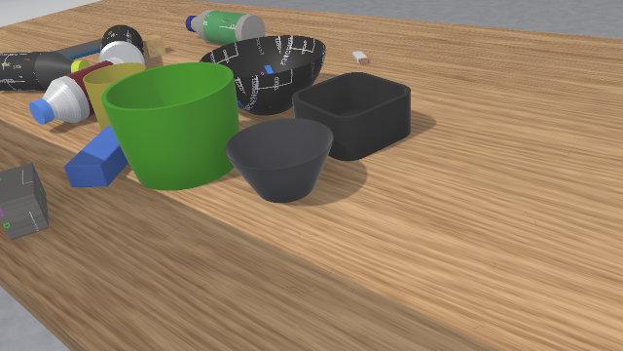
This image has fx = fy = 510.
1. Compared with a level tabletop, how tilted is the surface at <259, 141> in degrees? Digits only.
66
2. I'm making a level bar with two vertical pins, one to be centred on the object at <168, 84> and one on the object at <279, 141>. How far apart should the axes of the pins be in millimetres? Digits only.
126
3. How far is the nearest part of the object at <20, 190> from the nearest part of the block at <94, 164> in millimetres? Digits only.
25
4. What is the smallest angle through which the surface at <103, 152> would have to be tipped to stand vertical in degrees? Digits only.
89
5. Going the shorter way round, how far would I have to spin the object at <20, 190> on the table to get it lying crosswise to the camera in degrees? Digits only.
63
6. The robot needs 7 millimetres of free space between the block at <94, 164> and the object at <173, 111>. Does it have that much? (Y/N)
Y.
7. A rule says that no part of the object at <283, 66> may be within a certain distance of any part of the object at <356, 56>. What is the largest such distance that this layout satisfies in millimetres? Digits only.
111
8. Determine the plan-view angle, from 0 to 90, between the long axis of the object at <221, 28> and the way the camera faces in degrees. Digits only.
46
